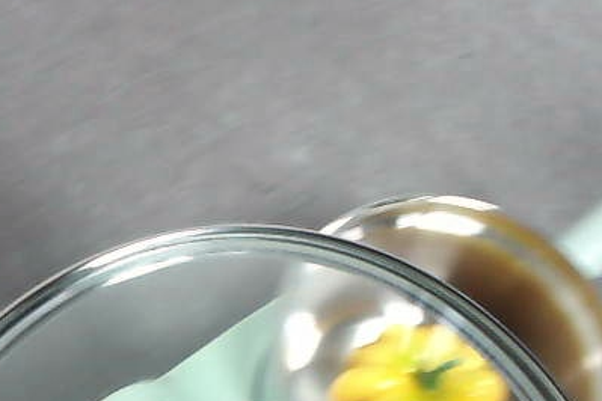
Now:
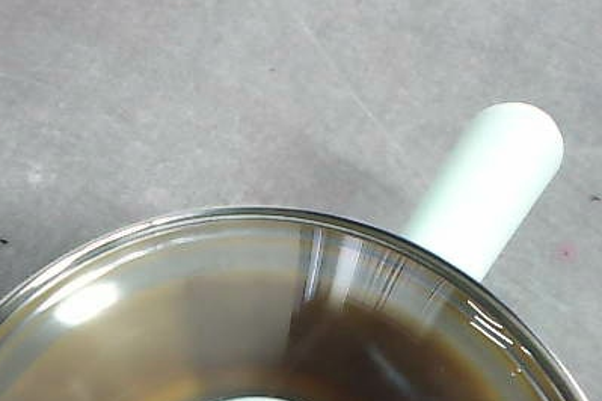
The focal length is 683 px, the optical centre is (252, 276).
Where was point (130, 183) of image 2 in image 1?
[356, 181]
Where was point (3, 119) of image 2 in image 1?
[284, 115]
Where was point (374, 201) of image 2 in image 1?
hidden
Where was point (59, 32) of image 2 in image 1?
[333, 70]
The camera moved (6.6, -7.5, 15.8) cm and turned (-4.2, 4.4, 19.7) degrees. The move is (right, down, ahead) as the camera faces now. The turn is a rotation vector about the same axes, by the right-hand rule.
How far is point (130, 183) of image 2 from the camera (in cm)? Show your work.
Match in image 1: (356, 181)
Lens distortion: small
Corrected for the turn = (356, 181) rotated by (4.2, -4.4, -19.7) degrees = (258, 110)
Parallax in x = 258 - 130 = 128 px
Pixels from centre = 258 - 252 = 6 px
Depth = (focal length × move right - pixels from centre × move ahead) / parallax = (683 × 6.6 - 6 × 15.8) / 128 = (4507.8 - 94.8) / 128 = 4413 / 128 = 34.5 cm
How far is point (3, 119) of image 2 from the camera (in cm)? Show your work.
Match in image 1: (284, 115)
Lens distortion: small
Corrected for the turn = (284, 115) rotated by (4.2, -4.4, -19.7) degrees = (167, 69)
Parallax in x = 167 - 3 = 164 px
Pixels from centre = 167 - 252 = -85 px
Depth = (focal length × move right - pixels from centre × move ahead) / parallax = (683 × 6.6 - (-85) × 15.8) / 164 = (4507.8 - (-1343)) / 164 = 5850.8 / 164 = 35.7 cm
